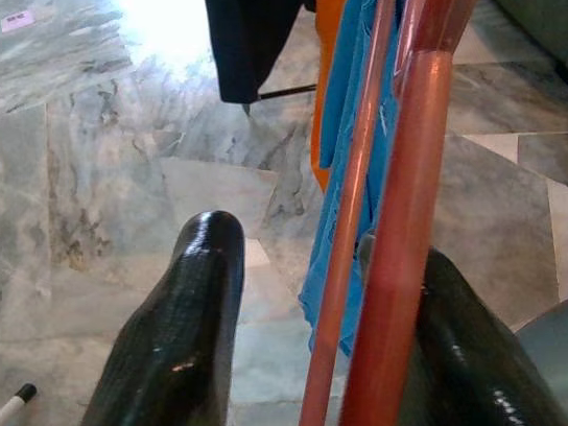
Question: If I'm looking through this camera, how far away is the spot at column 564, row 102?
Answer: 44.2 in

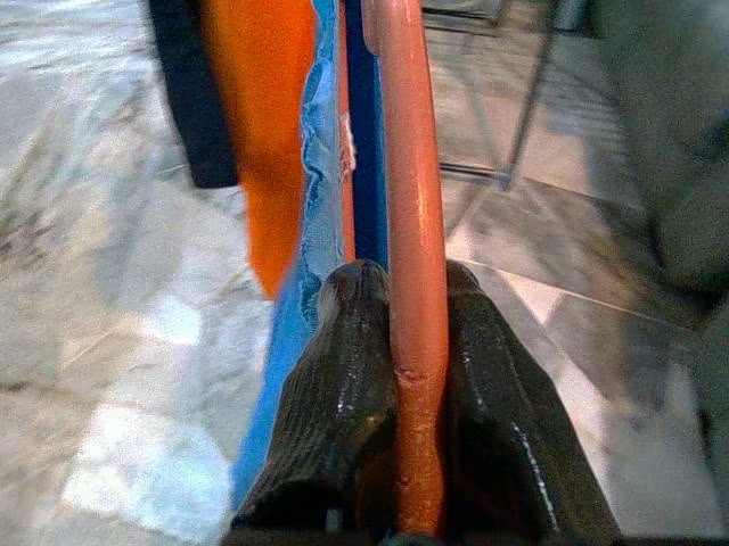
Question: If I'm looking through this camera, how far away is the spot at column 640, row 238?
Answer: 39.8 in

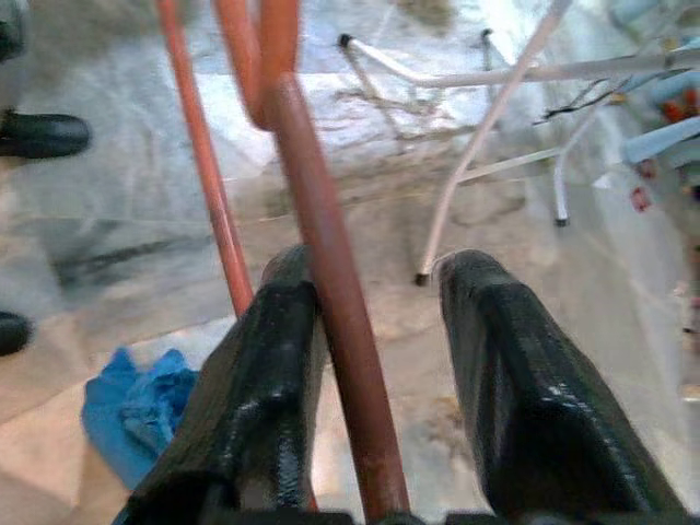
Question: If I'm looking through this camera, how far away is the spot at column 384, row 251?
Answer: 39.1 in

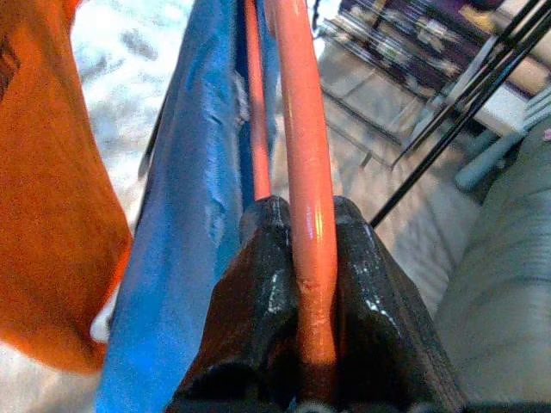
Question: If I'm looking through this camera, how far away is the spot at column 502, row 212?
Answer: 36.3 in

